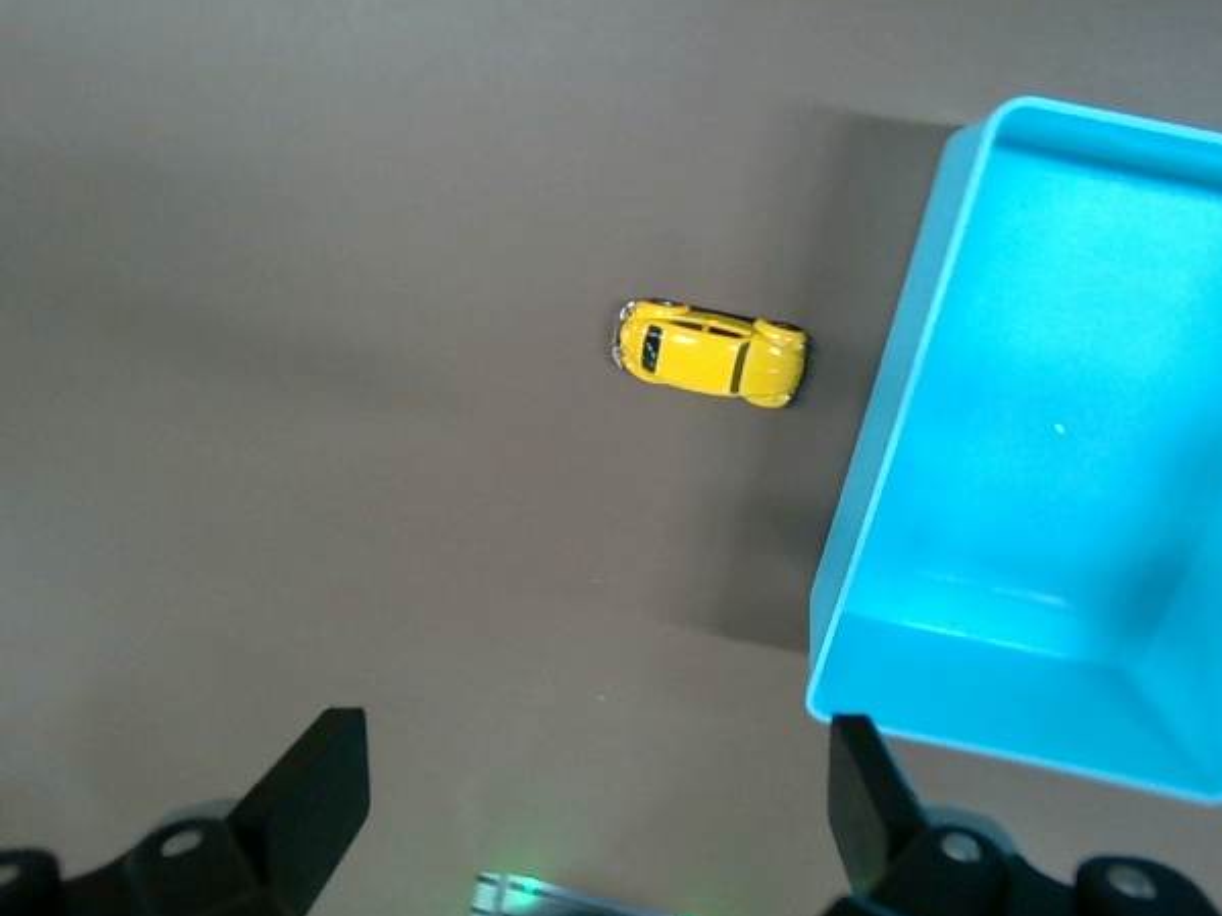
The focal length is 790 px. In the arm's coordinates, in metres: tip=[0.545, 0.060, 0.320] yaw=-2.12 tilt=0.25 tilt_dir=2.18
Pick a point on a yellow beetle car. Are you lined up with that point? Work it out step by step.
Yellow beetle car: pixel (668, 343)
Where the gripper would land: (684, 375)
Offset right in the image ≈ -0.010 m
Offset up in the image ≈ 0.018 m
Image right, in the arm's axes = (cos(yaw), sin(yaw)) = (cos(-2.12), sin(-2.12)) = (-0.522, -0.853)
Image up, in the arm's axes = (-sin(yaw), cos(yaw)) = (0.853, -0.522)
Move = offset right · image right + offset up · image up = -0.010 · (-0.522, -0.853) + 0.018 · (0.853, -0.522) = (0.021, -0.001) m
New position = tip + move = (0.545, 0.060) + (0.021, -0.001) = (0.566, 0.059) m
Distance to move = √(0.021² + (-0.001)²) = 0.021 m
Lined up (within 0.02 m)? 0.021 ≥ 0.02, so no
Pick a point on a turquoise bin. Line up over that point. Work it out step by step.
Turquoise bin: pixel (1063, 574)
Where the gripper would land: (684, 375)
Offset right in the image ≈ 0.237 m
Offset up in the image ≈ -0.135 m
Image right, in the arm's axes = (cos(yaw), sin(yaw)) = (cos(-2.12), sin(-2.12)) = (-0.522, -0.853)
Image up, in the arm's axes = (-sin(yaw), cos(yaw)) = (0.853, -0.522)
Move = offset right · image right + offset up · image up = 0.237 · (-0.522, -0.853) + (-0.135) · (0.853, -0.522) = (-0.239, -0.132) m
New position = tip + move = (0.545, 0.060) + (-0.239, -0.132) = (0.306, -0.072) m
Distance to move = √((-0.239)² + (-0.132)²) = 0.273 m
Already lined up (within 0.02 m)? 0.273 ≥ 0.02, so no
